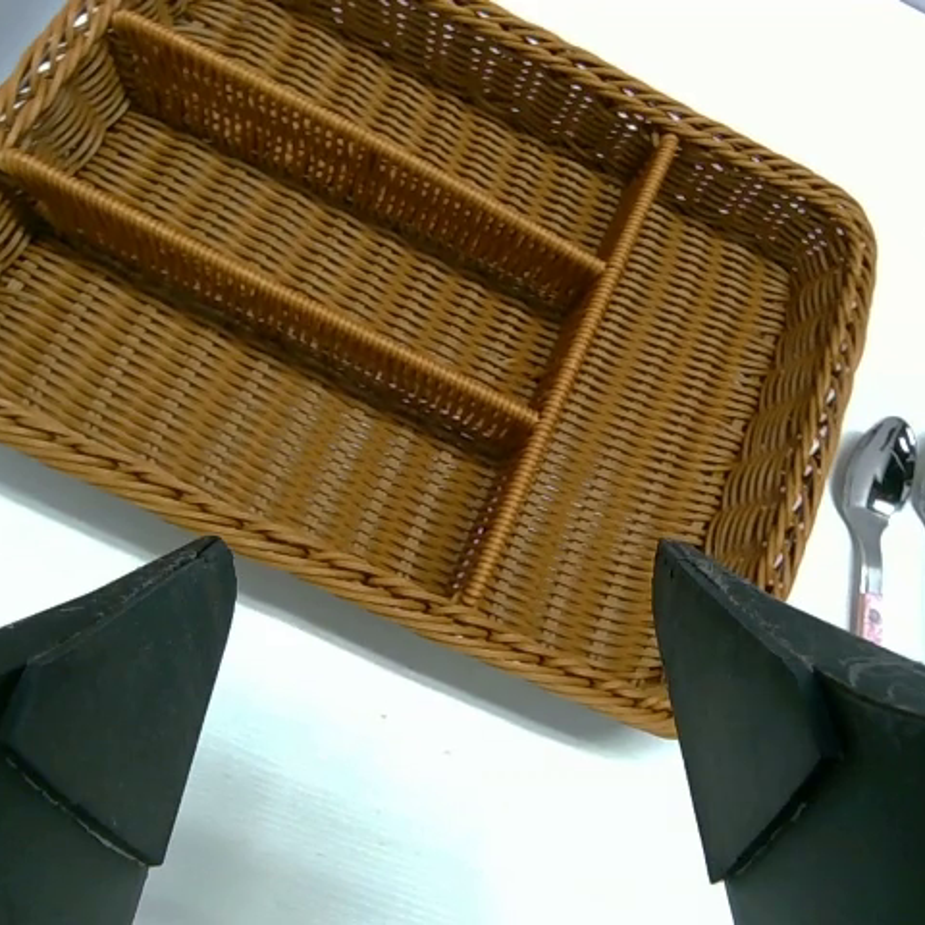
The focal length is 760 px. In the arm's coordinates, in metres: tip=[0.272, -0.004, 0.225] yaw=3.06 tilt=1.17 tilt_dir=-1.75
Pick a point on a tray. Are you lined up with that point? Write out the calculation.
Tray: at (380, 290)
Spot straight below the gripper: (351, 628)
Offset right in the picture: about 0.005 m
Offset up in the picture: about 0.167 m
Picture right, in the arm's axes = (cos(yaw), sin(yaw)) = (cos(3.06), sin(3.06)) = (-0.997, 0.082)
Picture up, in the arm's axes = (-sin(yaw), cos(yaw)) = (-0.082, -0.997)
Move = offset right * picture right + offset up * picture up = 0.005 * (-0.997, 0.082) + 0.167 * (-0.082, -0.997) = (-0.019, -0.166) m
New position = tip + move = (0.272, -0.004) + (-0.019, -0.166) = (0.253, -0.170) m
Length of the move = sqrt((-0.019)^2 + (-0.166)^2) = 0.167 m
Lined up (within 0.02 m)? 0.167 >= 0.02, so no
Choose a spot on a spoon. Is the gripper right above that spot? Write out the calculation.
Spoon: at (881, 461)
Spot straight below the gripper: (351, 628)
Offset right in the picture: about 0.275 m
Offset up in the picture: about 0.091 m
Picture right, in the arm's axes = (cos(yaw), sin(yaw)) = (cos(3.06), sin(3.06)) = (-0.997, 0.082)
Picture up, in the arm's axes = (-sin(yaw), cos(yaw)) = (-0.082, -0.997)
Move = offset right * picture right + offset up * picture up = 0.275 * (-0.997, 0.082) + 0.091 * (-0.082, -0.997) = (-0.282, -0.068) m
New position = tip + move = (0.272, -0.004) + (-0.282, -0.068) = (-0.010, -0.072) m
Length of the move = sqrt((-0.282)^2 + (-0.068)^2) = 0.290 m
Lined up (within 0.02 m)? 0.290 >= 0.02, so no
